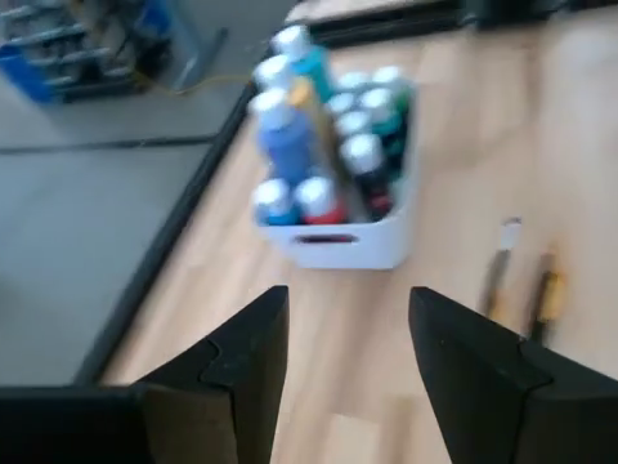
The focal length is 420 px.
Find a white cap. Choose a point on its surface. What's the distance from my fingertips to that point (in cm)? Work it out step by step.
Where the fingertips would meet: pixel (352, 308), depth ≈ 11.0 cm
White cap: pixel (291, 43), depth ≈ 38.2 cm
Forward = object depth − fingertip depth = 38.2 − 11.0 = 27.2 cm
Right of the fingertips ≈ -3.0 cm
Down from the fingertips ≈ -19.6 cm
Total distance = √(forward² + right² + down²) = √(27.2² + (-3.0)² + (-19.6)²) = 33.7 cm
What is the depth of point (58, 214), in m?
2.283
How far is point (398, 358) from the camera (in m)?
0.346
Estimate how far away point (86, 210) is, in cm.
220.9
